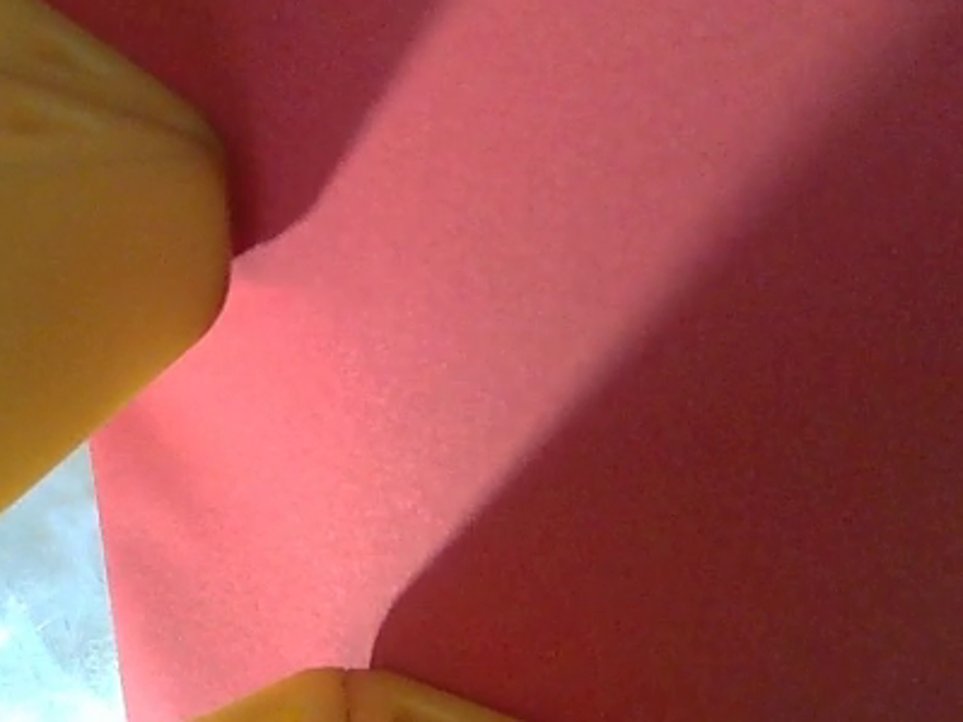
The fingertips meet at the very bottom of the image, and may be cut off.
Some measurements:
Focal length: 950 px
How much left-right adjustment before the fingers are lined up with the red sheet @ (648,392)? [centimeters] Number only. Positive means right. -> 2
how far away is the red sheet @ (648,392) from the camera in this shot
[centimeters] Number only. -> 6
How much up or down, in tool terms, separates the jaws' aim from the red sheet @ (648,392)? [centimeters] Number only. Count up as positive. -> 4
